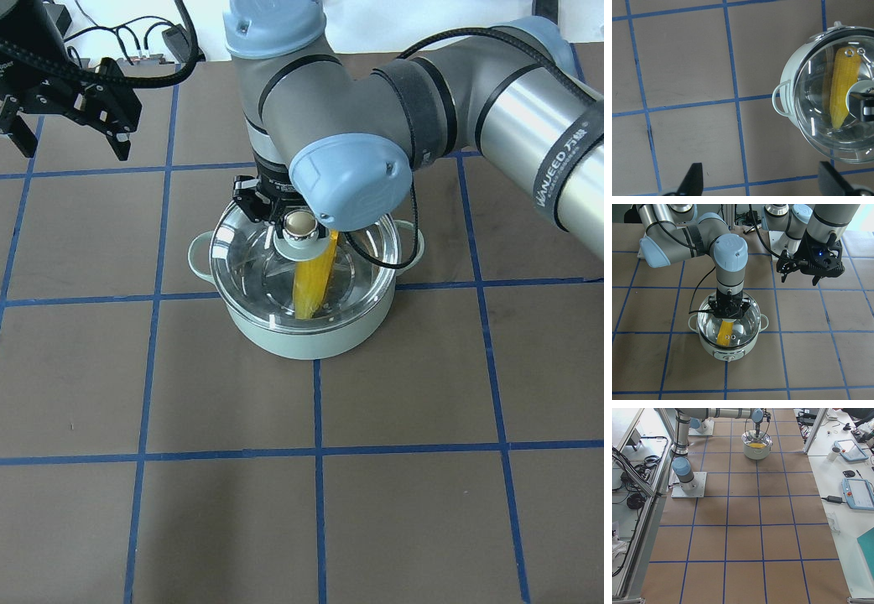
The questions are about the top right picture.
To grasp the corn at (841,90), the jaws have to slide right.
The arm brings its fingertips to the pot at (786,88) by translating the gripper 0.07 metres to the right, 0.06 metres up and 0.23 metres forward.
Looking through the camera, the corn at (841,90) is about 0.40 metres away.
